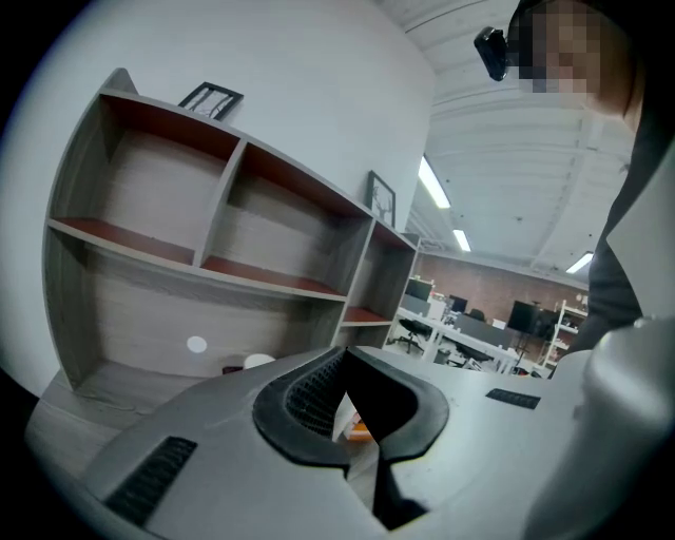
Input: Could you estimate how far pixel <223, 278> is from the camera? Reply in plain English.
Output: Its depth is about 8.3 inches.
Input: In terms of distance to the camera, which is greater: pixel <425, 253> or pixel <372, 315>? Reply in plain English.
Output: It's pixel <425, 253>.
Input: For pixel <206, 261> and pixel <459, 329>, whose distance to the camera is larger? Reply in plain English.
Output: It would be pixel <459, 329>.
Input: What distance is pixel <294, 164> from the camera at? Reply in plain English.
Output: Depth: 9.3 inches.
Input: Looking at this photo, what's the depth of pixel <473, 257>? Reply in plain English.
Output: Somewhere near 149.1 inches.
